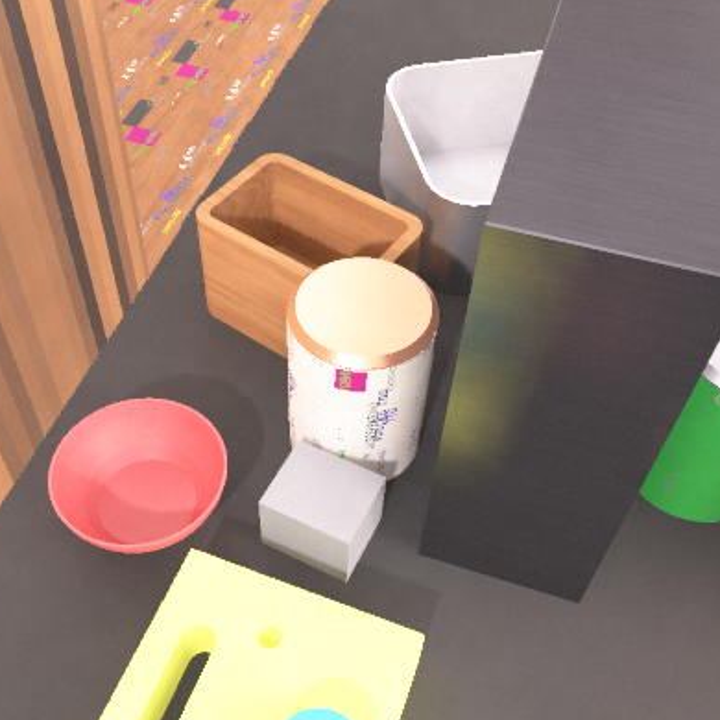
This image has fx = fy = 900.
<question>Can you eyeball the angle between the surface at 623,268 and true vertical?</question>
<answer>0 degrees</answer>
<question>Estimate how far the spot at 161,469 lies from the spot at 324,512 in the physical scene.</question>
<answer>10.4 cm</answer>
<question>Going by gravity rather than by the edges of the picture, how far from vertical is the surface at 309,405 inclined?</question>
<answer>0 degrees</answer>
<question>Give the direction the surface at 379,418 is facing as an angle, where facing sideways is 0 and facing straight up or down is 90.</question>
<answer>0 degrees</answer>
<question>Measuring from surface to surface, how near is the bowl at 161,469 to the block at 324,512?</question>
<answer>2.0 cm</answer>
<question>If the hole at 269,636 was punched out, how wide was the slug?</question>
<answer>1.1 cm</answer>
